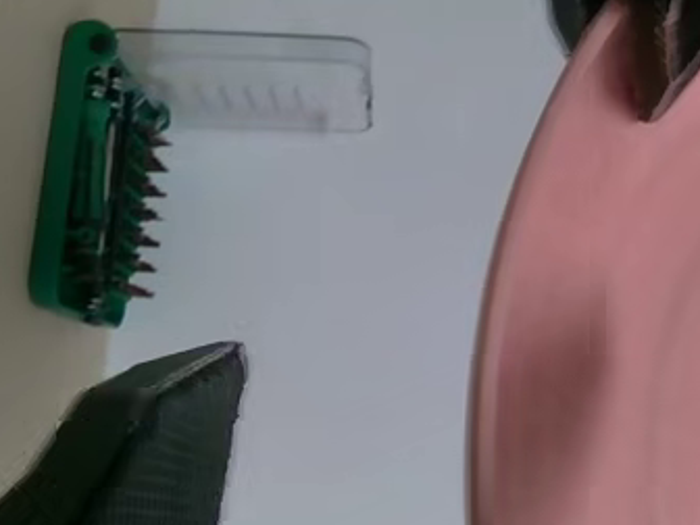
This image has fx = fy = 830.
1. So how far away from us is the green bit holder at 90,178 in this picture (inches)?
17.6 inches
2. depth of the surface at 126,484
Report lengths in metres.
0.069 metres
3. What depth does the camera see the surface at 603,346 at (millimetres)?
119 millimetres
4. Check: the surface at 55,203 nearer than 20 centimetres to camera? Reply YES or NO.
NO
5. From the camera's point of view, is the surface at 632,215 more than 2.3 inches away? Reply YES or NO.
YES
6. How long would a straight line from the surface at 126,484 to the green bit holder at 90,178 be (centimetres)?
39.9 centimetres
